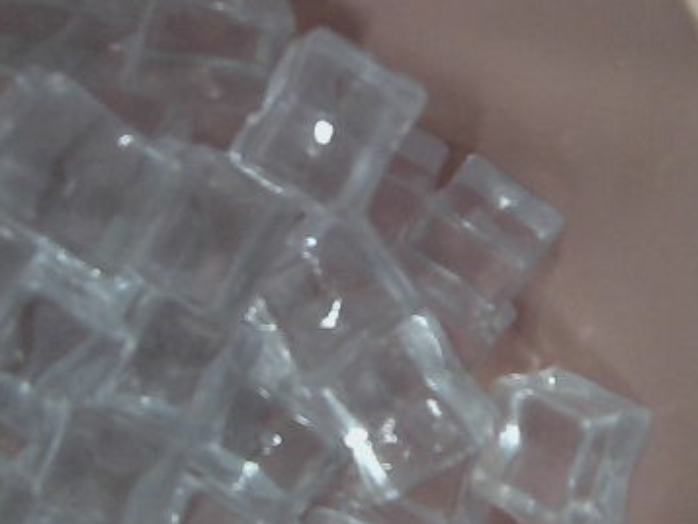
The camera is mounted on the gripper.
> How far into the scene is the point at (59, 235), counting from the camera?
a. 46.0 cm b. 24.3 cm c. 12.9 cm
c.
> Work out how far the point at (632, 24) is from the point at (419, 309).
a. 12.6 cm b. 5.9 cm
b.
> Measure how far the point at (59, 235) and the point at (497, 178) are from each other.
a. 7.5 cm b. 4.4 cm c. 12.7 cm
a.
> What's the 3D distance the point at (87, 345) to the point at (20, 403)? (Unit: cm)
1.2 cm
